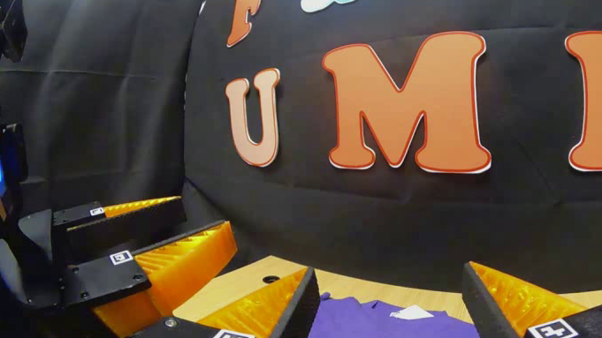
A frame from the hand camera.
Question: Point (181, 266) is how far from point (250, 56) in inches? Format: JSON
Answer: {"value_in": 31.6}

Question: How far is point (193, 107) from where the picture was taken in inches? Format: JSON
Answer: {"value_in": 41.2}

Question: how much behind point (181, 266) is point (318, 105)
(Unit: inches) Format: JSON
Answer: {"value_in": 20.0}

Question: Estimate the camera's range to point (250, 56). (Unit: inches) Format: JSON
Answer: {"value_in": 31.8}

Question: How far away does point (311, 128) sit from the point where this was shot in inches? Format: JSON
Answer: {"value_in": 26.9}

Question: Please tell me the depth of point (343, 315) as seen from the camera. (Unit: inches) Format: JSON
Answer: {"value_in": 22.0}

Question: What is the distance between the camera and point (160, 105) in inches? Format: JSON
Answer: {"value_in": 39.7}

